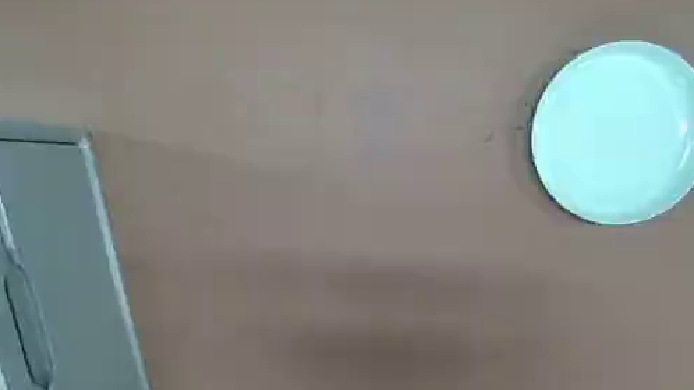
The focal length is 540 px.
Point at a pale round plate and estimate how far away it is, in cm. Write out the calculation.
Position in the image: (623, 121)
Opposite edges: (622, 42), (622, 223)
Span in the image = 223 - 42 = 181 px
Actual span: about 18.3 cm
Distance from the camera = focal length * actual span / span in the image = 540 * 18.3 / 181 = 54.6 cm
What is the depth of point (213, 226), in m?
0.59
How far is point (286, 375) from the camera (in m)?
0.62
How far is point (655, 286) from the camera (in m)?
0.59
